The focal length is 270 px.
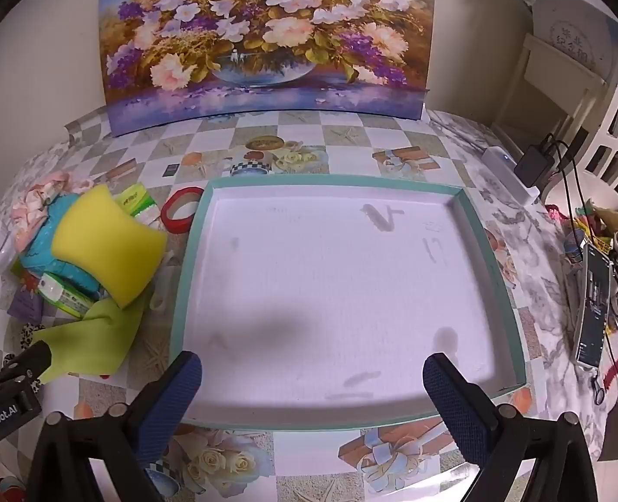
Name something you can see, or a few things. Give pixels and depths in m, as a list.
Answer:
- checked-cloth table [349, 139]: 0.363 m
- tray [188, 273]: 0.209 m

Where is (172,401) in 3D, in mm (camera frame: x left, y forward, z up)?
(47, 72, -50)

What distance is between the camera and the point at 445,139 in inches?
15.54

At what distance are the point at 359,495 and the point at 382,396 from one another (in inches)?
3.37

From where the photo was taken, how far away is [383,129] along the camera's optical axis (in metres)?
0.389

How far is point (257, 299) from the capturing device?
0.732ft

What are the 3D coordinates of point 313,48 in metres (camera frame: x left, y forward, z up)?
(-0.008, 0.340, 0.330)

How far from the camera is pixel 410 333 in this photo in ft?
0.686

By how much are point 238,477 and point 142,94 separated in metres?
0.561

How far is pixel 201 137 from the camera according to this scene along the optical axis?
14.36 inches

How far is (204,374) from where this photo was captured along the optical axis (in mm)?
185

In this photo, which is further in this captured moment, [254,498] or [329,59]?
[329,59]

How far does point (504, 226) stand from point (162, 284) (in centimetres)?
42.1

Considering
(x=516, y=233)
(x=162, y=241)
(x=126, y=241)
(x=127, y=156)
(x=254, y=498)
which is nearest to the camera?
(x=254, y=498)

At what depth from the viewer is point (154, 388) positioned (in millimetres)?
70

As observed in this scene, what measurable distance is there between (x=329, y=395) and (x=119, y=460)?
0.168 metres

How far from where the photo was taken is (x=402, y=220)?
0.280 m

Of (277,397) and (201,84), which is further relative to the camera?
(201,84)
